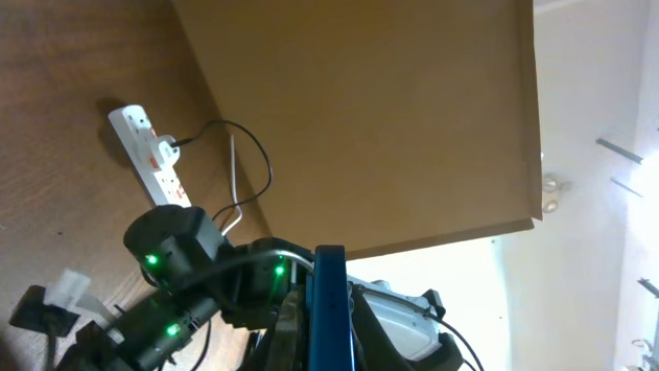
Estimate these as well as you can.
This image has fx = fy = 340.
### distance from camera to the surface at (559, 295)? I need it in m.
2.959 m.

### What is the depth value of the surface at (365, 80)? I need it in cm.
84.3 cm.

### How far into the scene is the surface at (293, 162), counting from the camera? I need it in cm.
95.3 cm.

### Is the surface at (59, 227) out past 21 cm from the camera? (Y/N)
Y.

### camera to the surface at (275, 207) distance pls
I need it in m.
1.023 m.

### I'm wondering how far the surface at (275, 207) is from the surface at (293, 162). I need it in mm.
161 mm.

